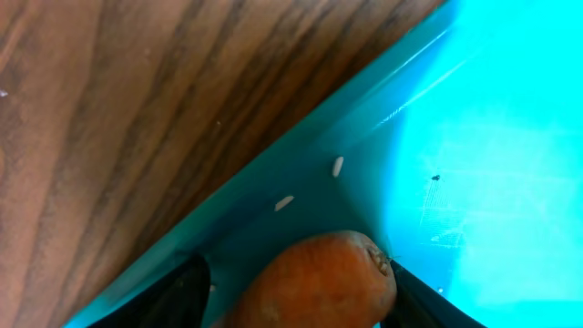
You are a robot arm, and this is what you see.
Determine whether the teal tray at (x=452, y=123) is within 0.1 m of the end-effector fingertips. (yes/no) -> Yes
Sideways, where's the carrot compared to the fingertips, in m? Roughly is fine. Just the number. Positive means right. -> +0.01
